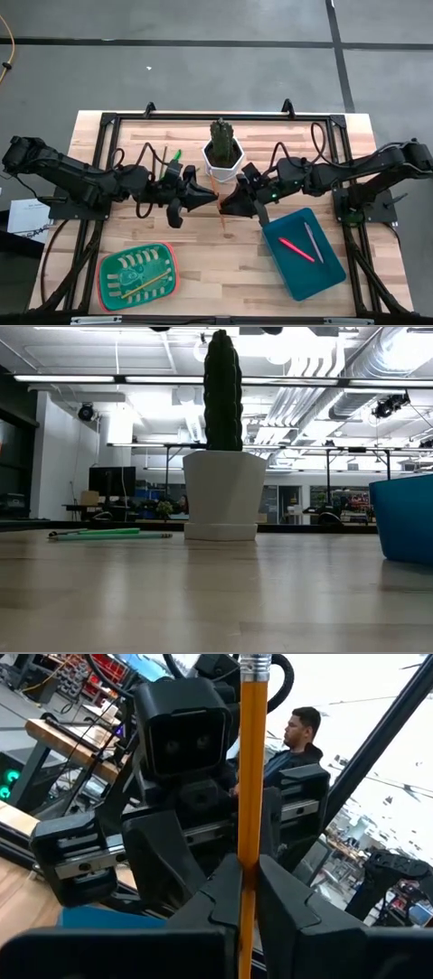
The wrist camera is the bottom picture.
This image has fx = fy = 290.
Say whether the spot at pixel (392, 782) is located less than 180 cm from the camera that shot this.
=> No
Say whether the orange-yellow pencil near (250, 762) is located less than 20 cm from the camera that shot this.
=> Yes
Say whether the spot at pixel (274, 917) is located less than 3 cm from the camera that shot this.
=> No
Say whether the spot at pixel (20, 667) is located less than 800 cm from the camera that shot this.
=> Yes
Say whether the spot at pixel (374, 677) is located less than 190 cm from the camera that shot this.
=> No
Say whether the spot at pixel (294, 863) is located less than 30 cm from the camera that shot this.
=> No
